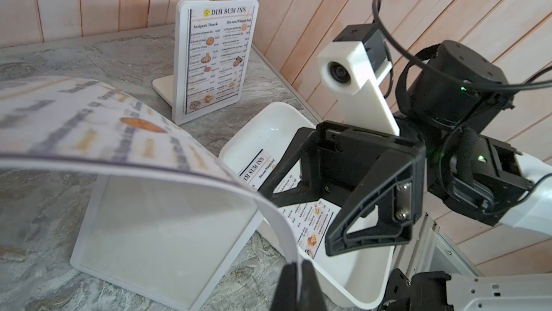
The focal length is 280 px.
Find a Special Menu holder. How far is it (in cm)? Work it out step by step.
Position in the image: (214, 26)
Endpoints: (191, 120), (213, 1)
Size in the image = sqrt((213 - 191)^2 + (120 - 1)^2) = 121 px
Physical size: about 21.2 cm
Distance = focal length * physical size / size in the image = 280 * 21.2 / 121 = 49.1 cm
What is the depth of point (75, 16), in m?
0.52
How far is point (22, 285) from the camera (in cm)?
31.5
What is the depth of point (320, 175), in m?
0.26
